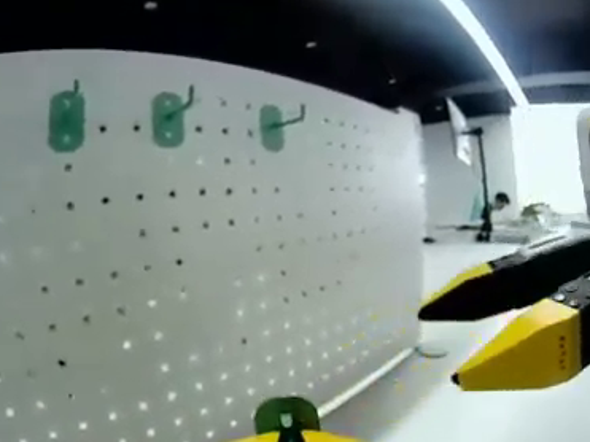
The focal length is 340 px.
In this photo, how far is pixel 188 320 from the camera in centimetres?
24.4

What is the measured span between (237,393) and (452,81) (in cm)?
470.4

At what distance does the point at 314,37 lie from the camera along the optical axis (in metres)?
2.845

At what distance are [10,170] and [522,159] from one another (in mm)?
5444

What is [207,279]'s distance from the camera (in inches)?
10.15

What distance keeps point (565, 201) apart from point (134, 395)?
5.199 meters

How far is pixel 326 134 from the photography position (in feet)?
1.182

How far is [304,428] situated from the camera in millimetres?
103

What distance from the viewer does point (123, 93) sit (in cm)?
21.2

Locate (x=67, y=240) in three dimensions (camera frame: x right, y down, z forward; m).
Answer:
(-0.148, 0.007, 0.185)

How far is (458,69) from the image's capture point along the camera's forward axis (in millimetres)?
3613

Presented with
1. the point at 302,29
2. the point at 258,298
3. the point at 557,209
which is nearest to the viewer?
the point at 258,298

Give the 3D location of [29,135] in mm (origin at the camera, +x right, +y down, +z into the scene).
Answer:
(-170, -64, 166)

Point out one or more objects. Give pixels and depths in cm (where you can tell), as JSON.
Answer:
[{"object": "white pegboard mounting plate", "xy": [88, 298], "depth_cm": 19.2}, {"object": "green hook assembly", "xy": [285, 417]}]

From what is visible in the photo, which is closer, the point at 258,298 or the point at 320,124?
the point at 258,298

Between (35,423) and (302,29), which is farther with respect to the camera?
(302,29)

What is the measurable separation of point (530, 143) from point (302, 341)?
530.8cm

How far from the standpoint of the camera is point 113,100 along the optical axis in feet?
0.681
